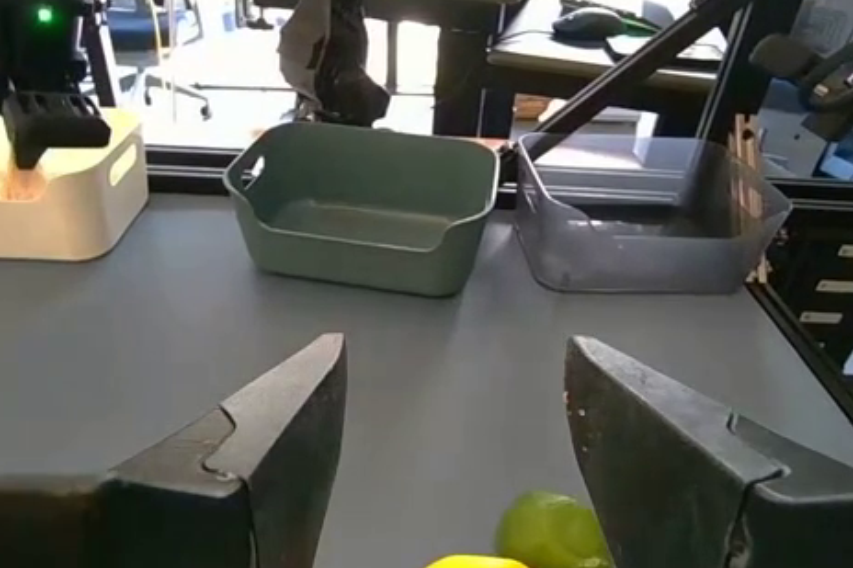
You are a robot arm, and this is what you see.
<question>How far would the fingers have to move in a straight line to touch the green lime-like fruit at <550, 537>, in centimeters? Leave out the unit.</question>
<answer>18.9</answer>
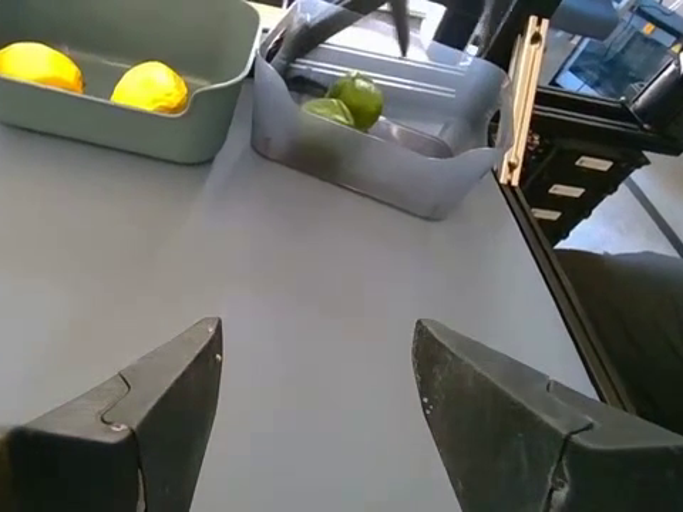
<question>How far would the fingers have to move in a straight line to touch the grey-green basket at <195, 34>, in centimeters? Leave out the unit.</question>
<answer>36.1</answer>
